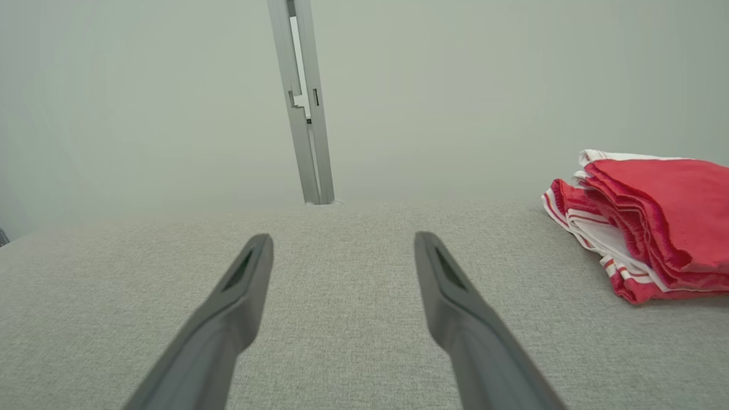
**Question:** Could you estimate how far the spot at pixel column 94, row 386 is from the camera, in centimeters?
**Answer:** Depth: 24.9 centimeters.

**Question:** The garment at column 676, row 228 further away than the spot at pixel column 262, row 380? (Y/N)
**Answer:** Y.

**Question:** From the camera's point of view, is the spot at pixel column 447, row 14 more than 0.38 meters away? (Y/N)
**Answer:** Y.

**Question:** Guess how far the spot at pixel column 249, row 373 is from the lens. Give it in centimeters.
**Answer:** Estimated at 25.3 centimeters.

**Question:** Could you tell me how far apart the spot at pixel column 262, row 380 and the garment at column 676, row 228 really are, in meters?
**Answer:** Roughly 0.331 meters in a straight line.

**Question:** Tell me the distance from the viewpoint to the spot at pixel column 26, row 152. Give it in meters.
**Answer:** That's 0.861 meters.

